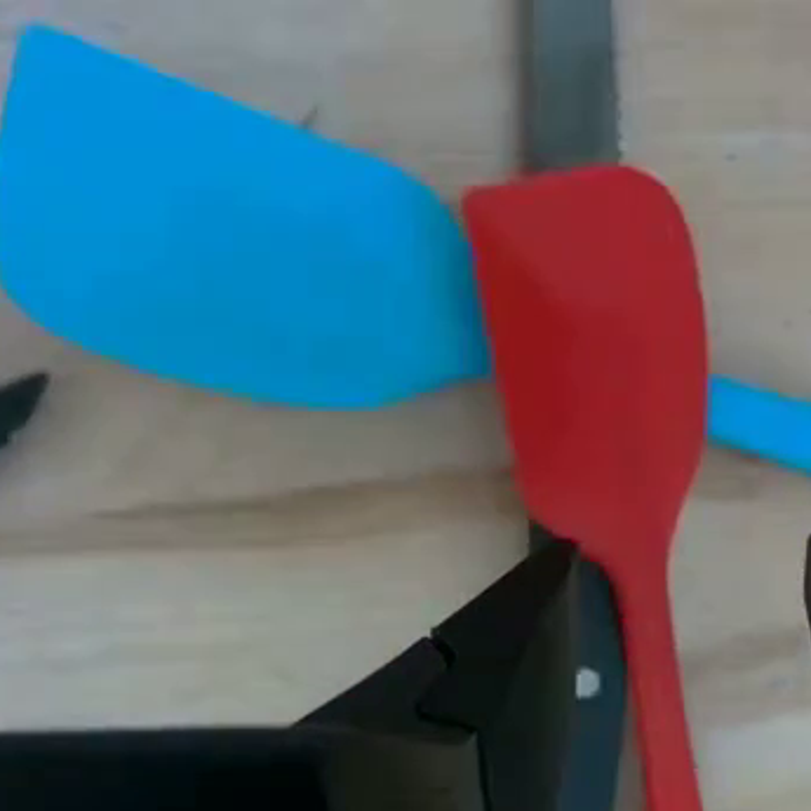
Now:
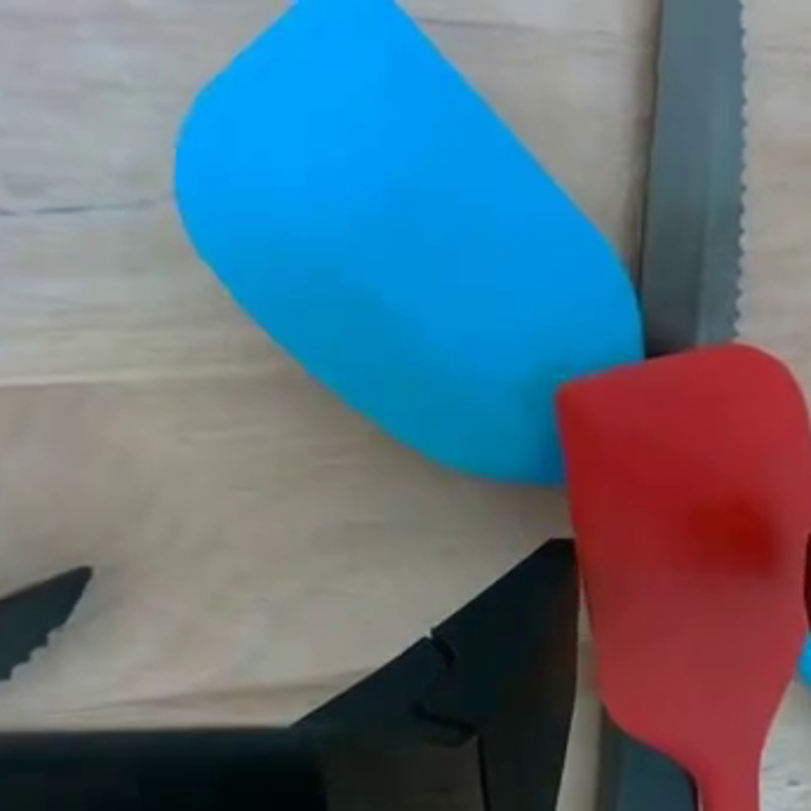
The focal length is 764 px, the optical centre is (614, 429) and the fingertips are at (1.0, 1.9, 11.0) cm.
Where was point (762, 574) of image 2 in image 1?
[661, 382]
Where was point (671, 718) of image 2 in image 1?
[585, 514]
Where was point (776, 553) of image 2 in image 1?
[673, 364]
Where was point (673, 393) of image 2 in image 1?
[568, 208]
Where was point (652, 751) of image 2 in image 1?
[572, 552]
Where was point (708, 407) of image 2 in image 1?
[599, 219]
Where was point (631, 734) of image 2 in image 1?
[551, 534]
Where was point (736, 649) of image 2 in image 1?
[641, 450]
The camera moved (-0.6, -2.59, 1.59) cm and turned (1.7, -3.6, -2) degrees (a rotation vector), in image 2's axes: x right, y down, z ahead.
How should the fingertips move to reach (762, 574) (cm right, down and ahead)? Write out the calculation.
Same point in image 1: (661, 382)
Lens distortion: small
Without the rotation = (661, 382) rotated by (-1.7, 3.6, 2) degrees = (711, 407)
Parallax in y = 407 - 574 = -167 px
Pixels from centre = 407 - 429 = -22 px
Depth = (focal length * move down - pixels from centre * move ahead) / parallax = (764 * (-2.59) - (-22) * 1.59) / (-167) = (-1978.76 - (-34.98)) / (-167) = -1943.78 / (-167) = 11.6 cm
Right of the camera = (x - centre x) * depth / focal length = (762 - 614) * 11.6 / 764 = 2.2 cm
Down from the camera = (y - centre y) * depth / focal length = (574 - 429) * 11.6 / 764 = 2.2 cm
Offset = (right, down, depth) - fingertips = (2.2, 2.2, 11.6) - (1.0, 1.9, 11.0) = (1.2, 0.3, 0.6) cm
Is that point where the fingertips would close? maybe
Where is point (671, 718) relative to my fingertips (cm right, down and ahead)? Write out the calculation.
Same point in image 1: (585, 514)
Lens distortion: small
Without the rotation = (585, 514) rotated by (-1.7, 3.6, 2) degrees = (630, 537)
Parallax in y = 537 - 718 = -181 px
Pixels from centre = 537 - 429 = 108 px
Depth = (focal length * move down - pixels from centre * move ahead) / parallax = (764 * (-2.59) - 108 * 1.59) / (-181) = (-1978.76 - 171.72) / (-181) = -2150.48 / (-181) = 11.9 cm
Right of the camera = (x - centre x) * depth / focal length = (671 - 614) * 11.9 / 764 = 0.9 cm
Down from the camera = (y - centre y) * depth / focal length = (718 - 429) * 11.9 / 764 = 4.5 cm
Offset = (right, down, depth) - fingertips = (0.9, 4.5, 11.9) - (1.0, 1.9, 11.0) = (-0.1, 2.6, 0.9) cm
Is that point where the fingertips would close? no
